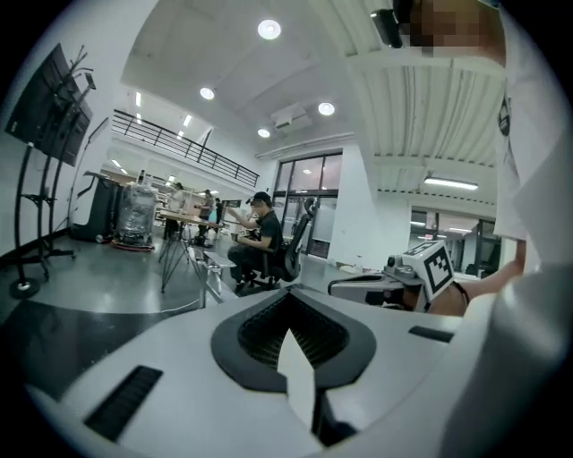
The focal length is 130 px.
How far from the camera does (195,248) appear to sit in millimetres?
2764

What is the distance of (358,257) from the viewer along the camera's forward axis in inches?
154.65

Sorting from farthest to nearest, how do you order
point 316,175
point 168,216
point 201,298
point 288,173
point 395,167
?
point 288,173 → point 316,175 → point 395,167 → point 168,216 → point 201,298

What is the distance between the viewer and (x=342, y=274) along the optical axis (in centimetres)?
354.2

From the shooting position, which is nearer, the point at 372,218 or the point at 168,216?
the point at 168,216

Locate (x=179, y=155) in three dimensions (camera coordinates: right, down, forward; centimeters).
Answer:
(-401.0, -267.3, 395.0)

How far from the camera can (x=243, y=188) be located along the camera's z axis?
21.464 feet

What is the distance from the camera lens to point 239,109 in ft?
14.598

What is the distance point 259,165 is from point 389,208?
6.681 meters

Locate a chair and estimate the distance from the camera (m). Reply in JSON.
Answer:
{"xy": [292, 250], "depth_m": 1.328}

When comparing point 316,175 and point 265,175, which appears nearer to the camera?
point 316,175

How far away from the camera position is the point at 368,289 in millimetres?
167

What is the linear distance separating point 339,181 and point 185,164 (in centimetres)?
603.0

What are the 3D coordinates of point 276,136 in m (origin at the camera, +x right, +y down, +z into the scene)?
(-0.511, -4.425, 5.936)

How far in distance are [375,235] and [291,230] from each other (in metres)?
3.395

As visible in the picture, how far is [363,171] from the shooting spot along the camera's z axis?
411.4cm

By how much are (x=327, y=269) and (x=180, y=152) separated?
22.879ft

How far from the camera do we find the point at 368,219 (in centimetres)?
390.1
